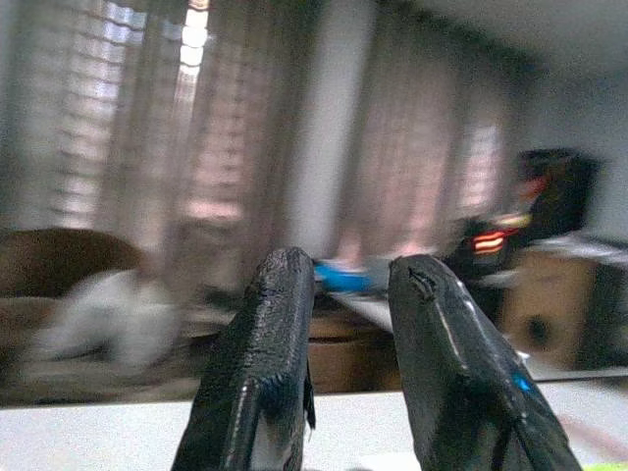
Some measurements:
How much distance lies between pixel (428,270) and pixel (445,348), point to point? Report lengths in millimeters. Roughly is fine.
21
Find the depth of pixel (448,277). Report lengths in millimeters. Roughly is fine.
81
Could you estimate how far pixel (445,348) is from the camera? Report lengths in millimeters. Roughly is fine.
65
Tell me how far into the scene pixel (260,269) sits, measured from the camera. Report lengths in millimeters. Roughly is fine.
81
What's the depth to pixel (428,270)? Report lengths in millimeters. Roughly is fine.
83
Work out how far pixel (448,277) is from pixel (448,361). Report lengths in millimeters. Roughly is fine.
22
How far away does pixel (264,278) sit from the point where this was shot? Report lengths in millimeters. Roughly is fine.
77
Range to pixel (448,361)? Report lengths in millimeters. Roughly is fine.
63
